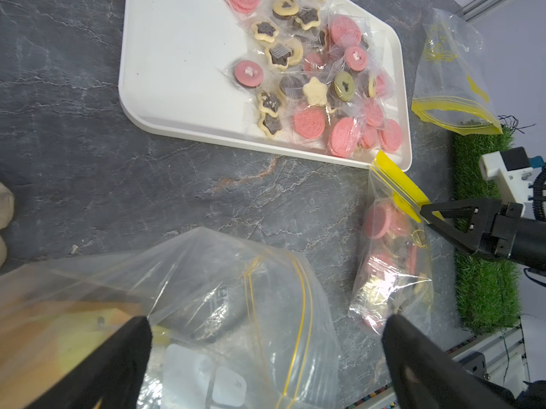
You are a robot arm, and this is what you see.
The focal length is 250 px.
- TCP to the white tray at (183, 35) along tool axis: 218 millimetres
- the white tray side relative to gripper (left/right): Left
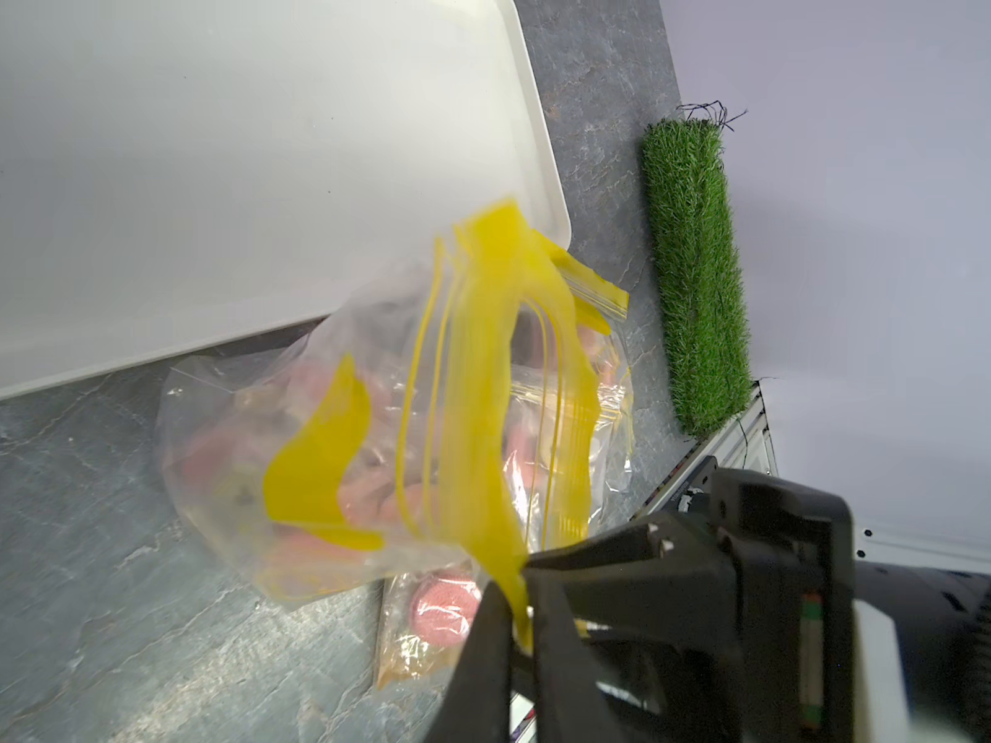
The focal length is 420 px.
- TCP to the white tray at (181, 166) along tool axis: 171 millimetres
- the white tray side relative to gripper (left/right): Left
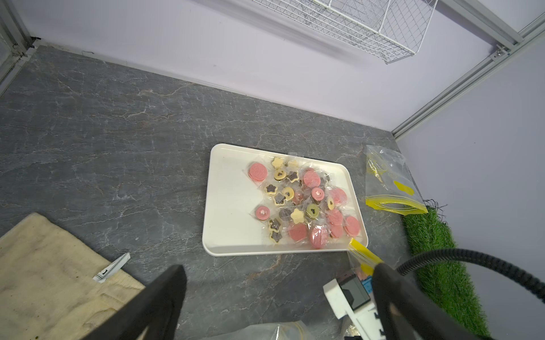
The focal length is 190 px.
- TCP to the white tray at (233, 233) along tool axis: 221 millimetres
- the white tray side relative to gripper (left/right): Left
